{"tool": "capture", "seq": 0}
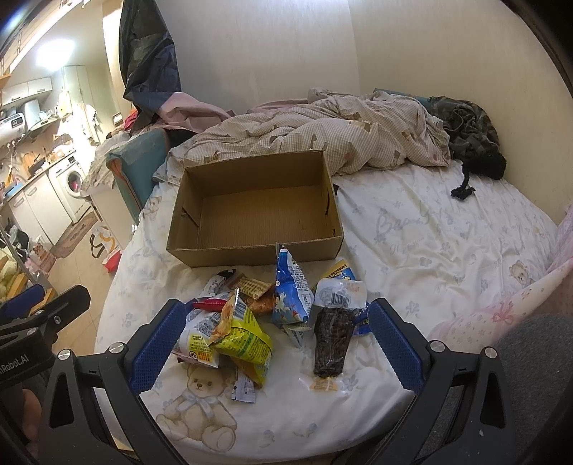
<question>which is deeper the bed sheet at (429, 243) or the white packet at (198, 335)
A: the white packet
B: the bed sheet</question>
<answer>B</answer>
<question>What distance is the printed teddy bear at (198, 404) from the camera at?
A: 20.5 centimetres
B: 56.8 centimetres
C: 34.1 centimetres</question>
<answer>A</answer>
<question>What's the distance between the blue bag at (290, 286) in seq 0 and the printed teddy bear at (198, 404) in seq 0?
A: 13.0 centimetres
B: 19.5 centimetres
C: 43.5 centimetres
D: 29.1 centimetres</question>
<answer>B</answer>
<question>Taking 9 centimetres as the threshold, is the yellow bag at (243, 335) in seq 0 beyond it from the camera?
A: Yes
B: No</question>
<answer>A</answer>
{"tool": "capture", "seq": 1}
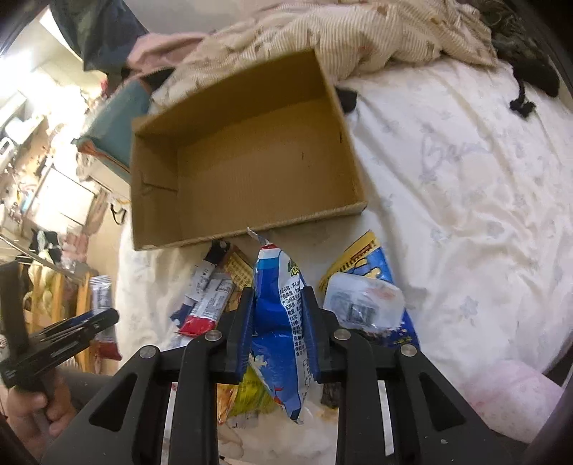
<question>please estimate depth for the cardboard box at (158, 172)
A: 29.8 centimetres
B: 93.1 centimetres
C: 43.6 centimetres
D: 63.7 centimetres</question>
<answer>A</answer>
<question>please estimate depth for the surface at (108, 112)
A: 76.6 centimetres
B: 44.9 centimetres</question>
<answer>B</answer>
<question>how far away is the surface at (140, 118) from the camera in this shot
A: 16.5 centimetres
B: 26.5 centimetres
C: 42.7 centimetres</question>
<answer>B</answer>
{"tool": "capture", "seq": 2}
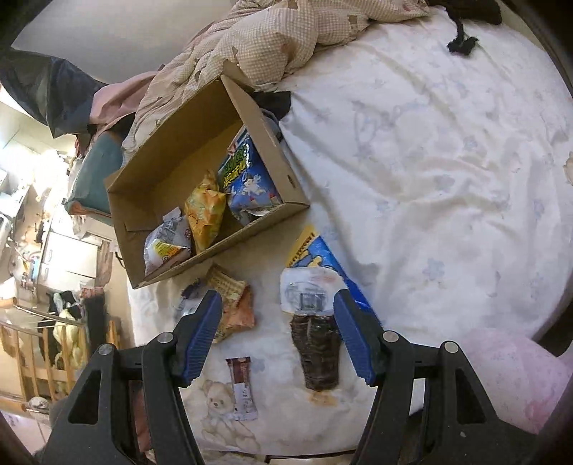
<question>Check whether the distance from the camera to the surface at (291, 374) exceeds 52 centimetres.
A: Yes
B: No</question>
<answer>B</answer>
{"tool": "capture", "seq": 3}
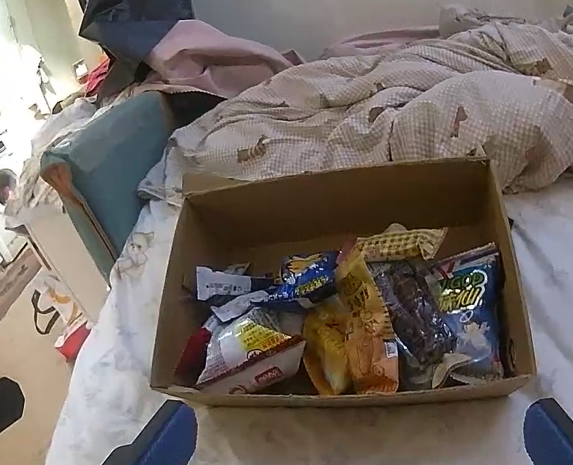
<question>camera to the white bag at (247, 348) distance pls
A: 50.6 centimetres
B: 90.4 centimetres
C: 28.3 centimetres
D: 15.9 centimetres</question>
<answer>C</answer>
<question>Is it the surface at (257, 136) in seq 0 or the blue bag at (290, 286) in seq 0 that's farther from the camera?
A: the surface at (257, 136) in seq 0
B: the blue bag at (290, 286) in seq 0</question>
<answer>A</answer>
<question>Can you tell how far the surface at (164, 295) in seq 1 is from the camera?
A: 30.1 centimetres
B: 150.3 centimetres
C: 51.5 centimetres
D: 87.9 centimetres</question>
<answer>A</answer>
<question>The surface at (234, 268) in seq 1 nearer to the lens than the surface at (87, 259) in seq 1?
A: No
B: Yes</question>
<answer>B</answer>
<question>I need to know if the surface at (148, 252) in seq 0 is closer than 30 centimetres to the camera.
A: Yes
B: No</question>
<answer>B</answer>
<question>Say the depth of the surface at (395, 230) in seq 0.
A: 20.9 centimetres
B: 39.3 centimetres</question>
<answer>B</answer>
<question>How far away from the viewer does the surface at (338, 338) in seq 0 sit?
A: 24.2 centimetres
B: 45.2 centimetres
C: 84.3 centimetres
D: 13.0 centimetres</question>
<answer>A</answer>
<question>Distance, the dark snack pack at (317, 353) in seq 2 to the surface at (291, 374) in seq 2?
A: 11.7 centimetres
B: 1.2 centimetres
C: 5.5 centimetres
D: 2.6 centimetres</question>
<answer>C</answer>
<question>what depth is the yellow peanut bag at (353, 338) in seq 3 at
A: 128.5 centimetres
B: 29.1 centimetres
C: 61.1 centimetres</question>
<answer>B</answer>
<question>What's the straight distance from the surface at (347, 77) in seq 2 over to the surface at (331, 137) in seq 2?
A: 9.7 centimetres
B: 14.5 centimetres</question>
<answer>B</answer>
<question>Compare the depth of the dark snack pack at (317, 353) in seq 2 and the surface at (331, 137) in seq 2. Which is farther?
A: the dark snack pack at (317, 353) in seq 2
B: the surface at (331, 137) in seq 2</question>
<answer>B</answer>
